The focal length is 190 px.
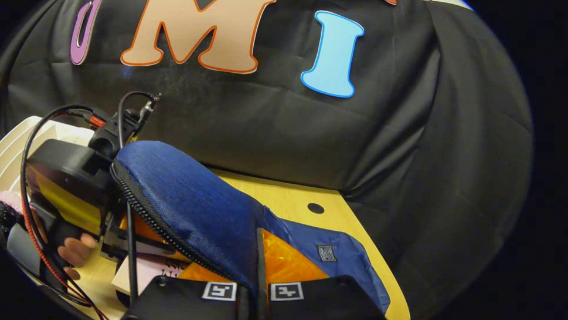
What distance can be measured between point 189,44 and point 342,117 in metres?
0.449

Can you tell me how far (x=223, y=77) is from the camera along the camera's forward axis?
1.270 feet

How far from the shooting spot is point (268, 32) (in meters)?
0.353

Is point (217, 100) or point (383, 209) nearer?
point (217, 100)

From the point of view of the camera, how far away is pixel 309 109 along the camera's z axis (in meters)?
0.469

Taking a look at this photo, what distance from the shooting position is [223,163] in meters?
0.511

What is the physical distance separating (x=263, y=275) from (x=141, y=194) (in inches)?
3.15

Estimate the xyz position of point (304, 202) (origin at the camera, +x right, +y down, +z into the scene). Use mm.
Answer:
(59, 134, 510)

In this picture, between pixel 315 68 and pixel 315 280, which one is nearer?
pixel 315 280

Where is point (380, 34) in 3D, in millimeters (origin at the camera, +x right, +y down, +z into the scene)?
(326, -428, 403)

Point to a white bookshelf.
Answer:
(11,150)

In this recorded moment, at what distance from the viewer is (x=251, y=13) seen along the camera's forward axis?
313mm

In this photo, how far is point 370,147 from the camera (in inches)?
22.06

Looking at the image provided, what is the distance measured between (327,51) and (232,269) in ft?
1.710

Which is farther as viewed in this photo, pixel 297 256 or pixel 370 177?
pixel 370 177

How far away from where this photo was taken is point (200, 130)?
0.447m

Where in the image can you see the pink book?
[146,273]

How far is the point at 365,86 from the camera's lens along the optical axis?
465 millimetres

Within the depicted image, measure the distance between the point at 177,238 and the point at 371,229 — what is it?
0.835m
